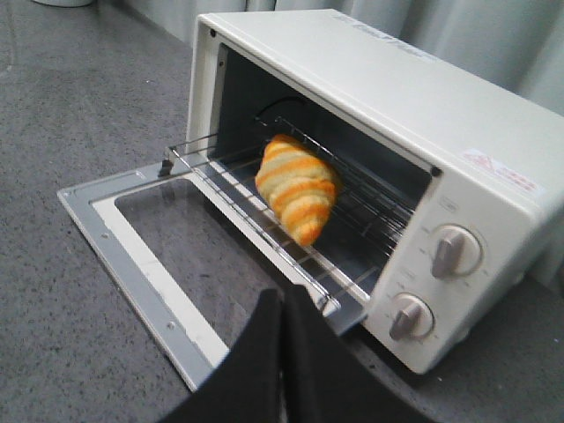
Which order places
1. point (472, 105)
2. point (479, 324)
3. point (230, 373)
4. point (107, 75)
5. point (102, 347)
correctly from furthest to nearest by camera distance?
1. point (107, 75)
2. point (479, 324)
3. point (472, 105)
4. point (102, 347)
5. point (230, 373)

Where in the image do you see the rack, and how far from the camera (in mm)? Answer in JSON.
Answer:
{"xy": [264, 226], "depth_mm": 453}

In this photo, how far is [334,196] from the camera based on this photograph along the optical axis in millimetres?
404

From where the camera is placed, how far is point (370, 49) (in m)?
0.456

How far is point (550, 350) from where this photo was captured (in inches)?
17.83

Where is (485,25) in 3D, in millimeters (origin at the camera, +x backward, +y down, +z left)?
(-506, -205, -232)

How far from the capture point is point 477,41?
1.696 ft

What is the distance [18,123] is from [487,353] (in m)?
0.626

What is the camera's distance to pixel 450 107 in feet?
1.200

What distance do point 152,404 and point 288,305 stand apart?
274mm

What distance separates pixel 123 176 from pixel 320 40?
0.254 meters

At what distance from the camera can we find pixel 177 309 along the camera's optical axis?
353mm

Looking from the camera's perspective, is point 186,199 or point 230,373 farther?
point 186,199

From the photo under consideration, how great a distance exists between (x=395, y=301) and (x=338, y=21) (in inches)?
13.78

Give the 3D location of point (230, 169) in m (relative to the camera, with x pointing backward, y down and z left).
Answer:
(-0.518, -0.039, 0.066)

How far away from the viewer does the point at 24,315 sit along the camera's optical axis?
357mm

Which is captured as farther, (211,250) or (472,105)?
(211,250)

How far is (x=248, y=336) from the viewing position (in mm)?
87
